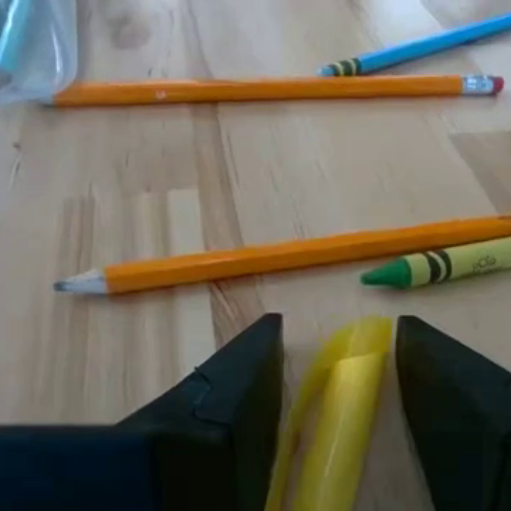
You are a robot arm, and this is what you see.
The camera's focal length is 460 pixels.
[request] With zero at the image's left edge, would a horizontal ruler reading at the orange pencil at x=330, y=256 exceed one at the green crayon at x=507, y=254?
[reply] no
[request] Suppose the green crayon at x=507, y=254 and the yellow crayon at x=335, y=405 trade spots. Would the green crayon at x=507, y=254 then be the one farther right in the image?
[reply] no
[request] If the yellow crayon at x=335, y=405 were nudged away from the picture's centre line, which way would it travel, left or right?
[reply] right
